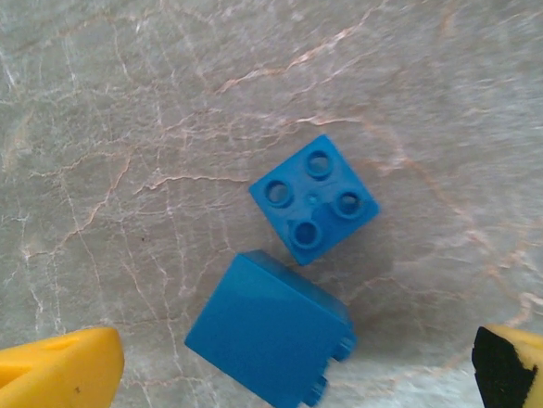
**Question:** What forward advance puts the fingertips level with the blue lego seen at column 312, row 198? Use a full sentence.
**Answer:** Ignoring sideways offset, the blue lego seen at column 312, row 198 is ahead of the fingertips along the tool axis by 3.8 cm.

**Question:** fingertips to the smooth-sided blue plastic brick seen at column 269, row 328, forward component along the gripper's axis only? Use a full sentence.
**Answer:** The approach depth from the fingertips to the smooth-sided blue plastic brick seen at column 269, row 328 is about 0.9 cm.

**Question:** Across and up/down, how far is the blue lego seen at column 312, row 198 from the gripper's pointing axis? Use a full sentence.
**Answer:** The in-plane displacement from the gripper axis to the blue lego seen at column 312, row 198 amounts to 0.7 cm right and 2.5 cm up.

